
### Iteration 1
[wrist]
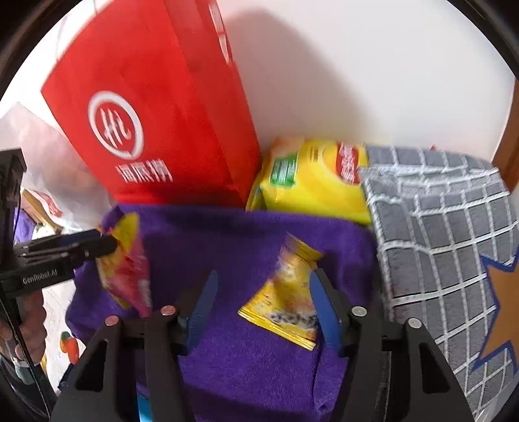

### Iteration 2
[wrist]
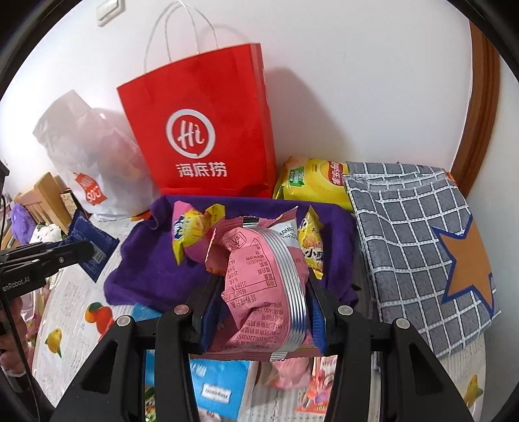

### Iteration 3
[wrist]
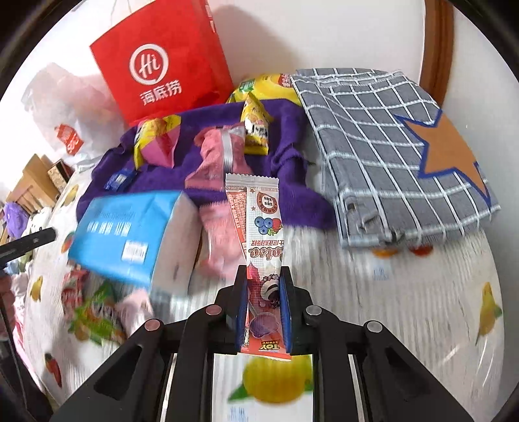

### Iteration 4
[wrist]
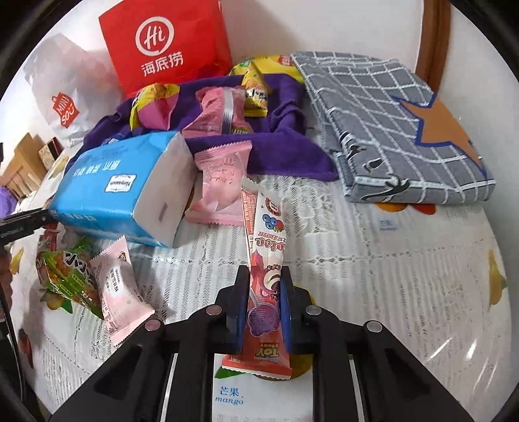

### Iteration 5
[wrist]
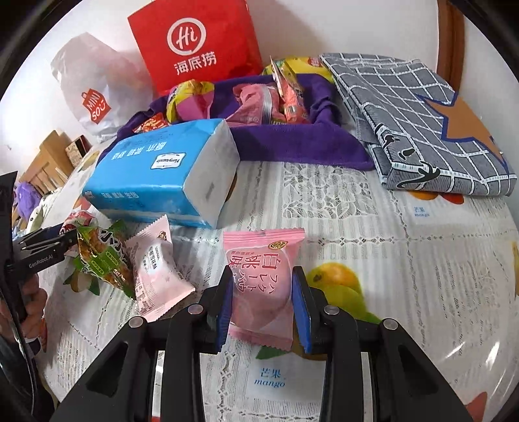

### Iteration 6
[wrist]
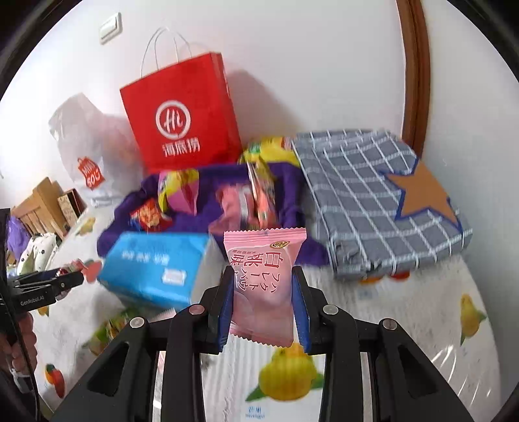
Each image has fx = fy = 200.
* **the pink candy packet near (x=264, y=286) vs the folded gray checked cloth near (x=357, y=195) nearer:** pink candy packet
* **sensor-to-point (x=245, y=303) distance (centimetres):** 10
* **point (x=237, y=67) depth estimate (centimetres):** 36
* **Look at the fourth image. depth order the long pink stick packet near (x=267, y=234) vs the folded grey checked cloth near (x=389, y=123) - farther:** folded grey checked cloth
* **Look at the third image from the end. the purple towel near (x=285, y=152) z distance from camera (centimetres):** 16
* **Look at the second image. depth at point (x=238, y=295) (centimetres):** 8
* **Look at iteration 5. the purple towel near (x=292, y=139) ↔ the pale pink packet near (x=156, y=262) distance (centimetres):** 15
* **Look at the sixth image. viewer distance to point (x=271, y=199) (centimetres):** 30
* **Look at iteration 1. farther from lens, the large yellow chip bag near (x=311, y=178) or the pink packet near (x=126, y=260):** large yellow chip bag
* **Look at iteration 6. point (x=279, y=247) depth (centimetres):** 11
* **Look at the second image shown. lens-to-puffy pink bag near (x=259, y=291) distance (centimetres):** 8
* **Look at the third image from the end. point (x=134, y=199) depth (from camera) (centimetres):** 10
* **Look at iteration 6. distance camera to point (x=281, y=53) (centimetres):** 34
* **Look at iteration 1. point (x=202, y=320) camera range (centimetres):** 8
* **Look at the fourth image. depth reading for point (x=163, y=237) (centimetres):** 13
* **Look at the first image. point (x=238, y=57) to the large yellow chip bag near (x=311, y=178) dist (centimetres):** 17
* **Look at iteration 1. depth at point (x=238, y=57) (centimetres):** 18
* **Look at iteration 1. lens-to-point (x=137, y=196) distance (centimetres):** 24
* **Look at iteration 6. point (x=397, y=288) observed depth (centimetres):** 19
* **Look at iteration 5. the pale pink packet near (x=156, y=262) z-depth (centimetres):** 12
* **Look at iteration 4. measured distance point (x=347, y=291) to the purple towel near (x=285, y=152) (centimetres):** 12
